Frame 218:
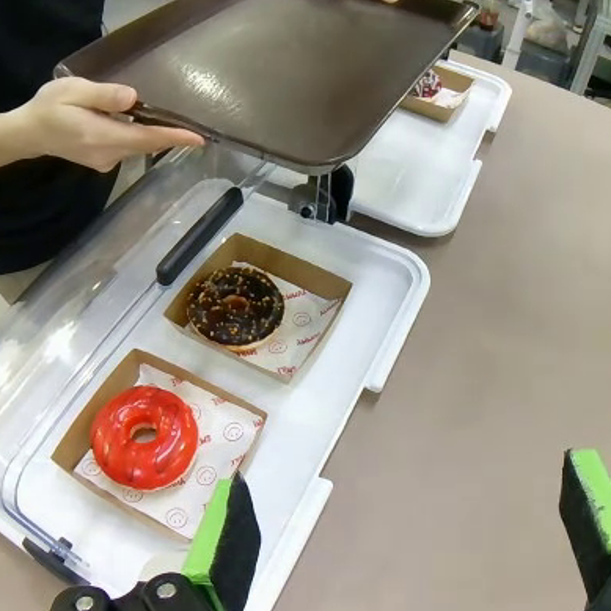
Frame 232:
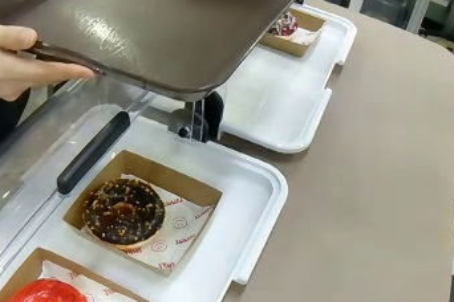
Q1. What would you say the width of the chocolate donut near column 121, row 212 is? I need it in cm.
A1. 9 cm.

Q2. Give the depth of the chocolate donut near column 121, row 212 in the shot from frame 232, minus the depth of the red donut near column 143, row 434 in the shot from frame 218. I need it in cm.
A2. 9 cm.

